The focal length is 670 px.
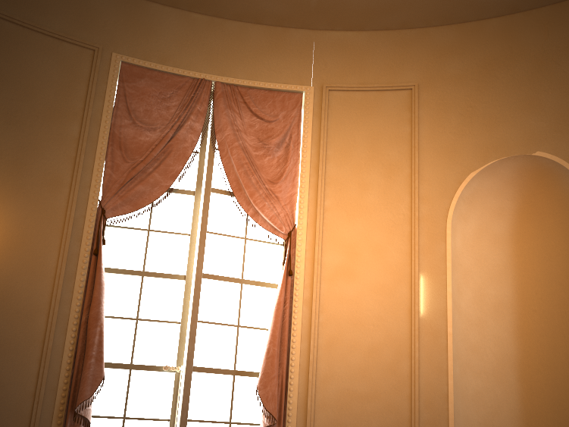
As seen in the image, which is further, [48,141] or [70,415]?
[48,141]

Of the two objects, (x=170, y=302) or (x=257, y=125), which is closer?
(x=170, y=302)

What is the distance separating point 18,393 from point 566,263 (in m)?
3.51

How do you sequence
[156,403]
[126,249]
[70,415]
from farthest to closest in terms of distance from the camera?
[126,249]
[156,403]
[70,415]

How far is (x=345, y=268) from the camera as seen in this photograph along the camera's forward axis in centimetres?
449

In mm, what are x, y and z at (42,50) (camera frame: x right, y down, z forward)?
(-1570, -1059, 4586)

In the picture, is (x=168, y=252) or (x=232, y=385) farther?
(x=168, y=252)

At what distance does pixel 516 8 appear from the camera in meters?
4.76

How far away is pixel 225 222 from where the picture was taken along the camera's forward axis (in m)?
4.74

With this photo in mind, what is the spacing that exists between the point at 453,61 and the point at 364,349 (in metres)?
2.19

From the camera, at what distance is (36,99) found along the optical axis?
14.7 ft

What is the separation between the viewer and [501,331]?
4.46 metres

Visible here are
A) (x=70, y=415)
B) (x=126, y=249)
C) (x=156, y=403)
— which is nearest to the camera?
(x=70, y=415)

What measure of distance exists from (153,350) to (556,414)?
2.65 m

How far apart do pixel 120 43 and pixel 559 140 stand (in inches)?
121

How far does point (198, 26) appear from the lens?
16.7ft

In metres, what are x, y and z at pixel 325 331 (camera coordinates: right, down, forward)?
(0.27, 0.77, 4.35)

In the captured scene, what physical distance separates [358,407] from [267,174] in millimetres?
1716

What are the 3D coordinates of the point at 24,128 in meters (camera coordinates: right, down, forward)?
(-1.62, -0.53, 4.38)

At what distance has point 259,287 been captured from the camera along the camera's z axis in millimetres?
4667

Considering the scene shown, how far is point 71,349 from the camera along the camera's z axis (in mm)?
4085

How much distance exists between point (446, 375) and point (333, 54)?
250 centimetres

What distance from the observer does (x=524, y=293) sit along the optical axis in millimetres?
4525
